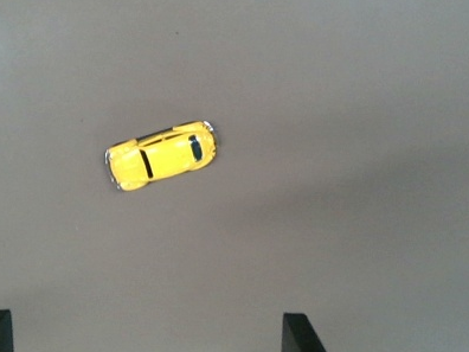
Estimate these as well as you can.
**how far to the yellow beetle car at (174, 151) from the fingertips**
approx 29 cm

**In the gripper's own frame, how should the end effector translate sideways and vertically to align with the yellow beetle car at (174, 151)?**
1 cm right; 3 cm up

